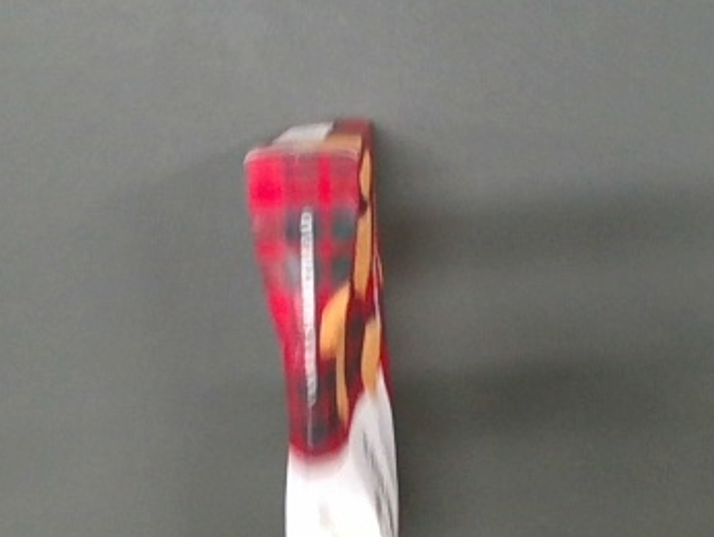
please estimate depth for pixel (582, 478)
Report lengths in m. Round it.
0.43
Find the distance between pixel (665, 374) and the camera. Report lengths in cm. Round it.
42
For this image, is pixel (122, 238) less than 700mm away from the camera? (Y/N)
Y
